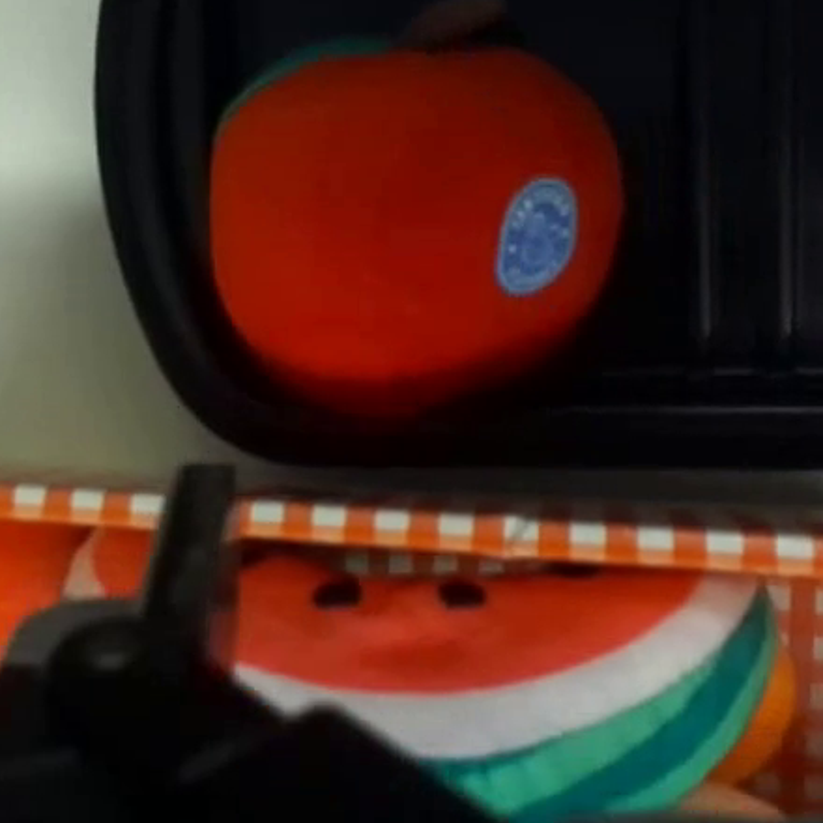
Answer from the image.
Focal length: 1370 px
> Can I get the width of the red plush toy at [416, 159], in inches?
approx. 3.2 inches
